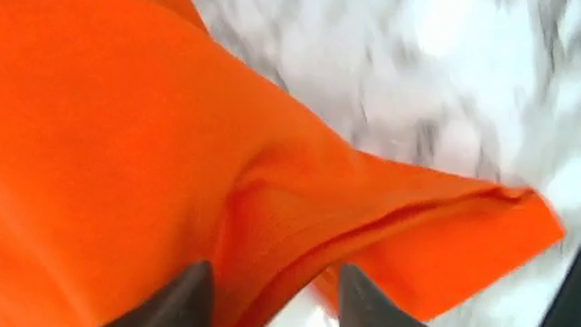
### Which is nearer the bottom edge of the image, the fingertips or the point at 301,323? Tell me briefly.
The point at 301,323 is nearer the bottom of the image than the fingertips.

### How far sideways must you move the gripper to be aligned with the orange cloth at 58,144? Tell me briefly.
From here, 0.086 m to the left.

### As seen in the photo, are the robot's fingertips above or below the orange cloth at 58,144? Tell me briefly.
The robot's fingertips appear below the orange cloth at 58,144 in the photo.

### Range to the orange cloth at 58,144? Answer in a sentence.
It's roughly 0.212 m from the lens.

